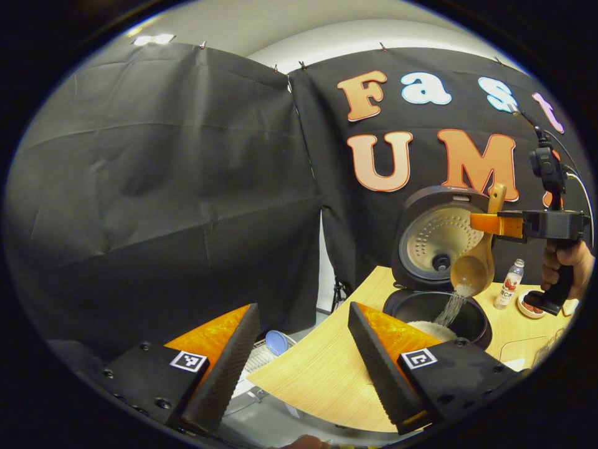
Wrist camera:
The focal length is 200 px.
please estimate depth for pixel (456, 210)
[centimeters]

Around 28.1 centimeters.

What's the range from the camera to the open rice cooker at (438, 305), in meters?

Roughly 0.347 meters from the viewpoint.

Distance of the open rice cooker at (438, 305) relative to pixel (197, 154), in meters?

They're about 0.843 meters apart.

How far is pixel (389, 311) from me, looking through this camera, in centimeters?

Estimated at 35.3 centimeters.

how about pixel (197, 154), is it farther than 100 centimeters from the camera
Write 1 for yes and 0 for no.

0

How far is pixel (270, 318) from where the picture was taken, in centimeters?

Roughly 97.5 centimeters.

